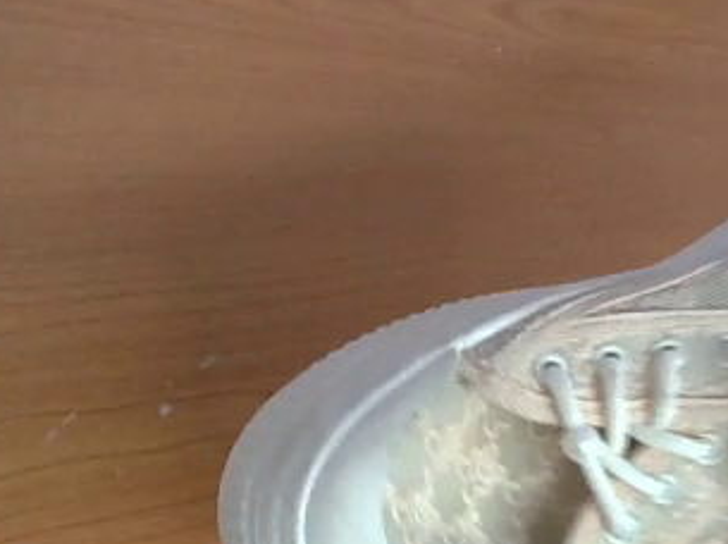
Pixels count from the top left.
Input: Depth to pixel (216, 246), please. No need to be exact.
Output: 36 centimeters
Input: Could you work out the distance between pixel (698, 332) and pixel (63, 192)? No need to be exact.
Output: 22 centimeters
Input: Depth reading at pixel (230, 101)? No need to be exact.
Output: 39 centimeters
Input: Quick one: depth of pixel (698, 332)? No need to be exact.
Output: 22 centimeters
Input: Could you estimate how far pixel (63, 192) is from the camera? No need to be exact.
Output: 34 centimeters
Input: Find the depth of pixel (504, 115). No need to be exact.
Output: 47 centimeters
